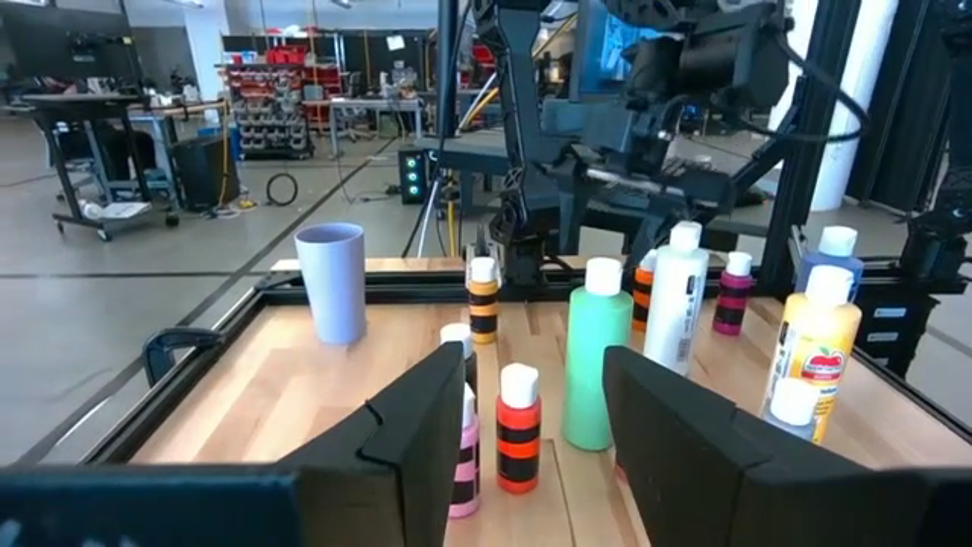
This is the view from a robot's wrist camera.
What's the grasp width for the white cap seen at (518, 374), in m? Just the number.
0.027
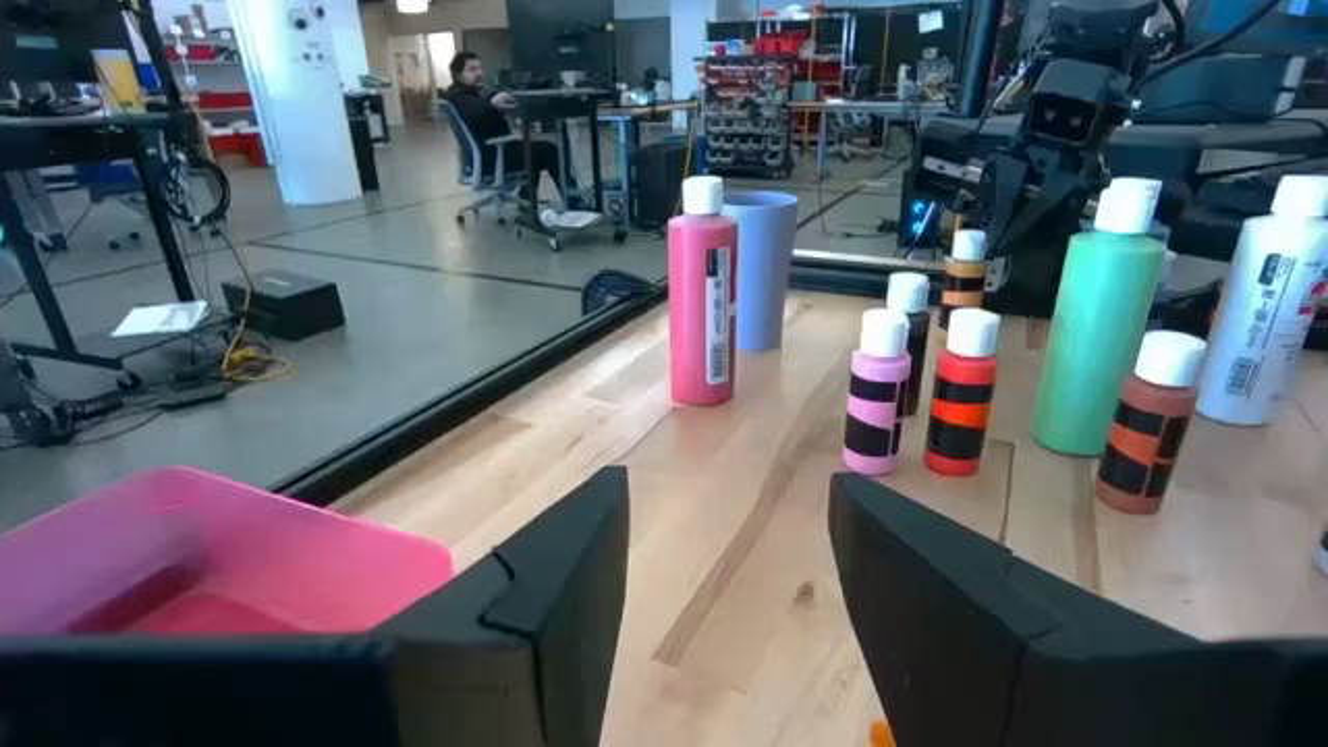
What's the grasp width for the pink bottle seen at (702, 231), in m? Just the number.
0.045
